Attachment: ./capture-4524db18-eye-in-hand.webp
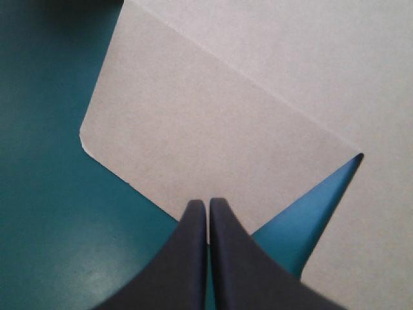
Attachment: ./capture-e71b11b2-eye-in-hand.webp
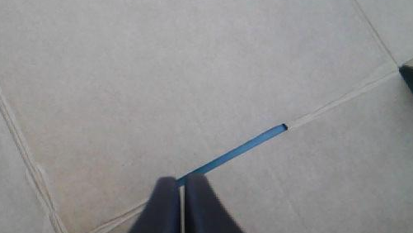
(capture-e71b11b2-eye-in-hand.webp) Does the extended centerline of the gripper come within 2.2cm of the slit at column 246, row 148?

no

